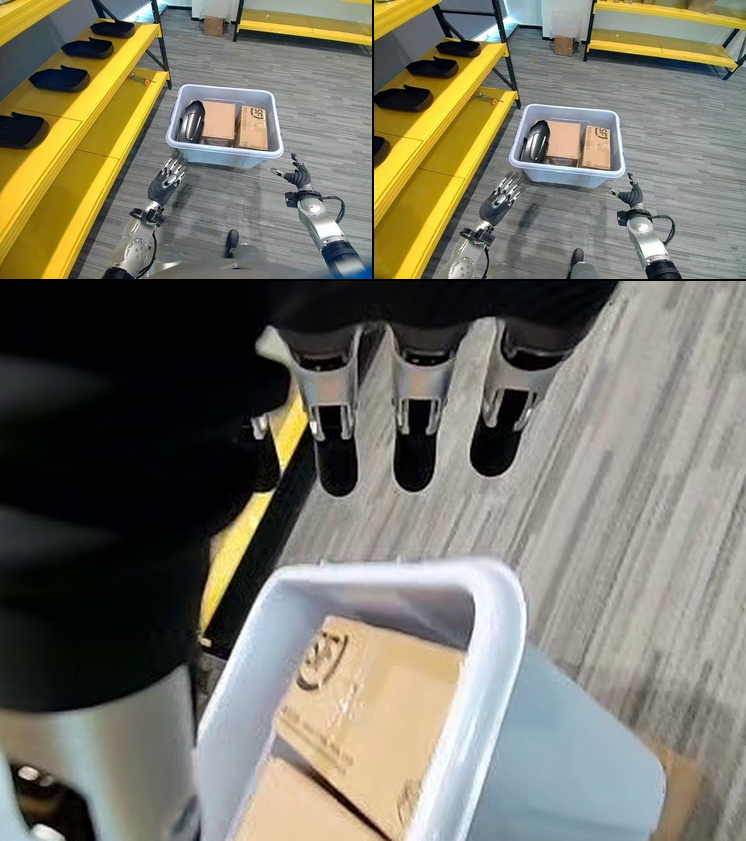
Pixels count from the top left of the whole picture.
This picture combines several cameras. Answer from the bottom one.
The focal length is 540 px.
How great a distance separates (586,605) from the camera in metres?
0.663

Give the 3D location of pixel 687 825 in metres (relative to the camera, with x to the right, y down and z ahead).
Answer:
(0.285, 0.239, 0.473)

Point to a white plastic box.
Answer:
(471, 718)

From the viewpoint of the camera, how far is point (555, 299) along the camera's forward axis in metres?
0.078

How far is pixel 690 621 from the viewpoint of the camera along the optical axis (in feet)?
1.803

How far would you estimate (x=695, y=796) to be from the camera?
0.468 meters

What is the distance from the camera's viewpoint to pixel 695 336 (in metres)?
0.709

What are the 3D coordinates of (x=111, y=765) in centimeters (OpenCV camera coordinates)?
(-3.1, 2.4, 6.5)

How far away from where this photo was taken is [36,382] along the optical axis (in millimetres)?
48

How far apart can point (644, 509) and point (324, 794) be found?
0.513 m

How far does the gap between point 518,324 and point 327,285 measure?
44 mm

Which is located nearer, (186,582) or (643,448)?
(186,582)

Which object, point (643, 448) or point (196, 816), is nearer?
point (196, 816)

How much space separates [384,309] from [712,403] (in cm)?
71.8

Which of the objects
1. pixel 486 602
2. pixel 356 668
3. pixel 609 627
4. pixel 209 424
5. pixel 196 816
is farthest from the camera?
pixel 609 627

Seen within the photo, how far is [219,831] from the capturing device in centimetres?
49.3

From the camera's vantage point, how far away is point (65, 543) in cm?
5.2

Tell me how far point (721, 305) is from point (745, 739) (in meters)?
0.563
